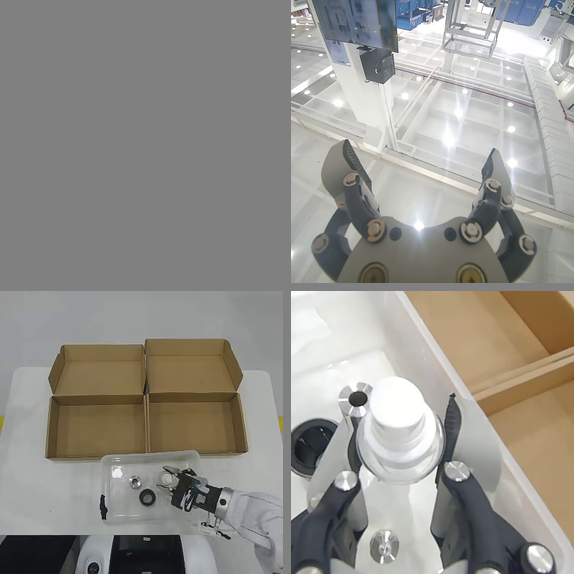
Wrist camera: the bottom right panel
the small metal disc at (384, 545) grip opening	28 mm
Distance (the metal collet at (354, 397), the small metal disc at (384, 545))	146 mm
